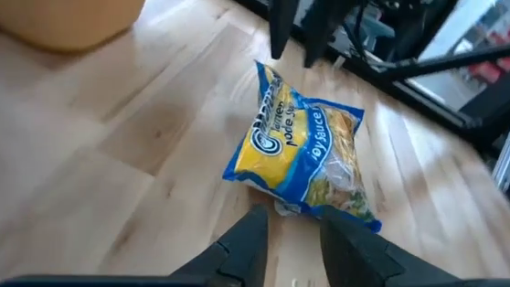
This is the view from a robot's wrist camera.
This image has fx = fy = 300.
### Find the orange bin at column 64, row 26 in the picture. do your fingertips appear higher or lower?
In the picture, the fingertips appear lower than the orange bin at column 64, row 26.

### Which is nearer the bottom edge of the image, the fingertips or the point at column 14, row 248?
The point at column 14, row 248 is nearer the bottom of the image than the fingertips.

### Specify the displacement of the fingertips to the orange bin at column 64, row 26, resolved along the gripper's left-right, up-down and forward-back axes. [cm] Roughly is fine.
The move is 15cm to the left, 8cm up and 12cm forward.

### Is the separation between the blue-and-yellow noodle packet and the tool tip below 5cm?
No

